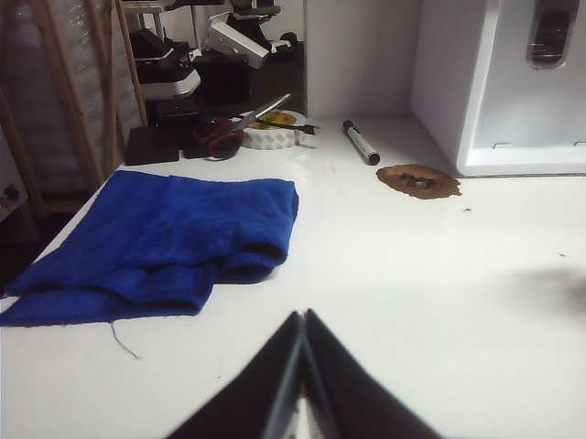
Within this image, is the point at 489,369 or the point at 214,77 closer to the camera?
the point at 489,369

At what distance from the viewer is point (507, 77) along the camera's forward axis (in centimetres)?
48.7

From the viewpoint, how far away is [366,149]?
57.7 cm

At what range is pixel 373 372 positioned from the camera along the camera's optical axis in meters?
0.28

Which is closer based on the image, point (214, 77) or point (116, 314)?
point (116, 314)

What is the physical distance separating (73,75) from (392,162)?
1981mm

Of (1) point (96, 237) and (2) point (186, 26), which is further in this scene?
(2) point (186, 26)

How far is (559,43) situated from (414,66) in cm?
29.4

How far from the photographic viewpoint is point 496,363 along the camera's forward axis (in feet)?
0.93

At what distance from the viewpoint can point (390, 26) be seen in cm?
67.3

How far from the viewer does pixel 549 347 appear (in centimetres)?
29.4

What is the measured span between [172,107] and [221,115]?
7.4cm

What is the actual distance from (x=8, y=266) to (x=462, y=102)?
6.943 ft

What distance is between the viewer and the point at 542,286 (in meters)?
0.35

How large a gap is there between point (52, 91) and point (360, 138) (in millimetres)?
1919

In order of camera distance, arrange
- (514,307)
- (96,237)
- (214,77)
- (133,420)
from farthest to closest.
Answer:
(214,77), (96,237), (514,307), (133,420)

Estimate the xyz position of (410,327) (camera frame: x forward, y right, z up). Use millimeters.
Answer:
(314, 83, -81)

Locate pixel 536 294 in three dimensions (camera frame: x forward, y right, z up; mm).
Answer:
(340, 191, -60)

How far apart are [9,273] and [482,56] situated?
6.925 ft

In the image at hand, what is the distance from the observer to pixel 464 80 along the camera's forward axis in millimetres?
487

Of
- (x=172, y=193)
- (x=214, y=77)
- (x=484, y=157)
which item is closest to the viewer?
(x=172, y=193)

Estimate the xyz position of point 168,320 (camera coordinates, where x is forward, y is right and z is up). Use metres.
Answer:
(0.330, -0.105, -0.079)

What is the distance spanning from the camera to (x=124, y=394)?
0.28 m
